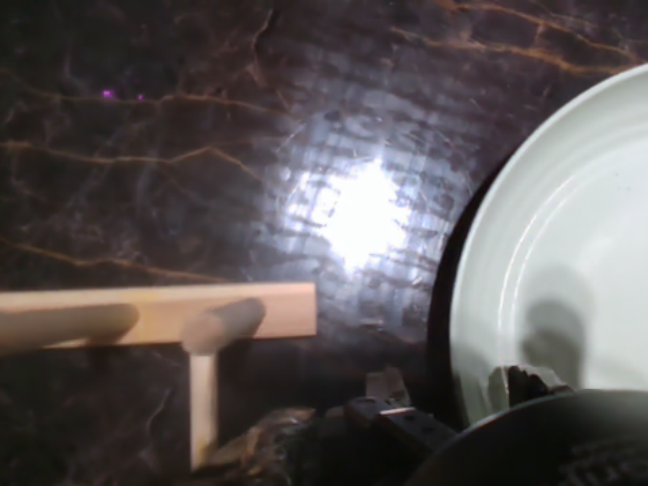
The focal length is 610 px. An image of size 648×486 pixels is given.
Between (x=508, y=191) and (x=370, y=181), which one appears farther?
(x=370, y=181)

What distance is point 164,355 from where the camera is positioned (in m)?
0.23

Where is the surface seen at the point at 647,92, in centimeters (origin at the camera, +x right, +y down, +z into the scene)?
(11.8, -5.5, 22.1)

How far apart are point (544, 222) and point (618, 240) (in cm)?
2.9

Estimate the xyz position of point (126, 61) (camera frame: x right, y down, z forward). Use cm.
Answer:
(-7.4, -6.8, 23.4)

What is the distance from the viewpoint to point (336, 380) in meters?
0.23

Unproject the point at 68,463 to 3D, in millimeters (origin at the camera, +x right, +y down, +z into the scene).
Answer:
(-91, 79, 222)

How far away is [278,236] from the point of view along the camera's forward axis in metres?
0.23

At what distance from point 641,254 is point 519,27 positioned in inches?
3.92

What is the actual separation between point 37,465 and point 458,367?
0.15 m

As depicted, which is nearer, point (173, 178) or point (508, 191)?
point (508, 191)

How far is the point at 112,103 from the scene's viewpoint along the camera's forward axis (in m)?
0.23

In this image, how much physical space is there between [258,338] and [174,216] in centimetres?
5.7

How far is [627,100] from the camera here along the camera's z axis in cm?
22.1

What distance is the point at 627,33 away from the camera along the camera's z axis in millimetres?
238

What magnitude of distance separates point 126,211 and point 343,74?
0.10 m

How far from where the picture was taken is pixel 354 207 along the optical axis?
23.1 cm

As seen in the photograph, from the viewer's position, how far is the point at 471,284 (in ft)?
0.69

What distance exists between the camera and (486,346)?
0.22 metres

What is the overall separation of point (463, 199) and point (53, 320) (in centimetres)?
14.9
